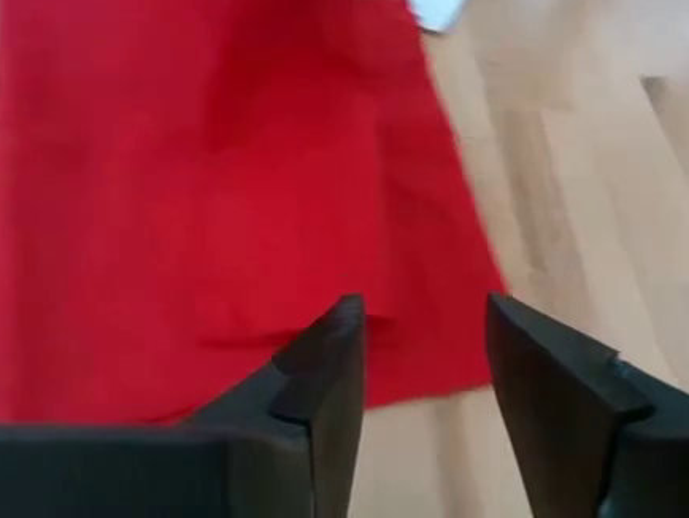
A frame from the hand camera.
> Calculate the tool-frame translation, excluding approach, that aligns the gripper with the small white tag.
I'd say 0.9 inches to the right and 3.2 inches up.
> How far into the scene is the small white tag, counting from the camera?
Roughly 11.9 inches.
